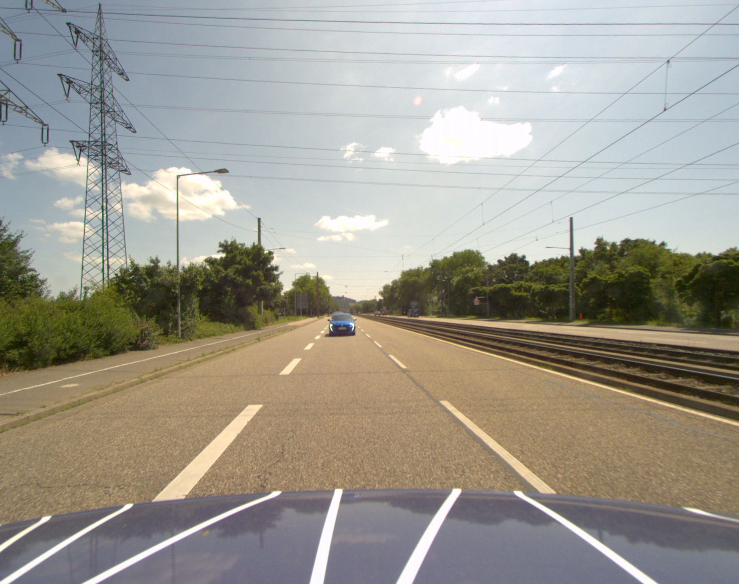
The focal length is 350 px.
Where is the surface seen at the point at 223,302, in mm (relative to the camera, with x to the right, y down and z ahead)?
(-11187, 837, 25624)

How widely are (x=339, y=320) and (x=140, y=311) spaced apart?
12.0 meters

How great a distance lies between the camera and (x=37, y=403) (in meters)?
5.85

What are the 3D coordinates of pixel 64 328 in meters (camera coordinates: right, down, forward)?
(-9.02, 1.05, 9.47)

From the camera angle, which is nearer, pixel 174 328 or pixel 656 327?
pixel 174 328

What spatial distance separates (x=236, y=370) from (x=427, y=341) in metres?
10.5

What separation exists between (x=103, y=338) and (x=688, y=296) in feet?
122

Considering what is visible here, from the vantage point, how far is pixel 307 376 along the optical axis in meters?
8.88

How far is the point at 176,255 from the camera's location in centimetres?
1660

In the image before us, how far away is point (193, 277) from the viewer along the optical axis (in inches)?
679

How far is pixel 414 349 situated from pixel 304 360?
16.2ft

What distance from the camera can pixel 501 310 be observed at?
61.0m

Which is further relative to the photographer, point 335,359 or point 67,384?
point 335,359

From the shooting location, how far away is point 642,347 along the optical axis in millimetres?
14040

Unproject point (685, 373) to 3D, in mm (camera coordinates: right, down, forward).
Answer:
(7405, 1961, 8878)

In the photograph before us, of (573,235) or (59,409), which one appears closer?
(59,409)

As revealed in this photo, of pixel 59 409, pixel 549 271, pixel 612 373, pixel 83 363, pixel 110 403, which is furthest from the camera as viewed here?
pixel 549 271

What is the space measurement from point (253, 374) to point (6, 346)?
230 inches

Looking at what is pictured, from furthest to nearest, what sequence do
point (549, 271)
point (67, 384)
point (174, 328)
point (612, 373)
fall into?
point (549, 271)
point (174, 328)
point (612, 373)
point (67, 384)

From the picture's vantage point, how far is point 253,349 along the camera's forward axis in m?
16.3

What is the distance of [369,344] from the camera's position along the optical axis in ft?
55.2

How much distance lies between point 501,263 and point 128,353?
6913 centimetres

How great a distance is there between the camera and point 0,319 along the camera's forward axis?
8.00m
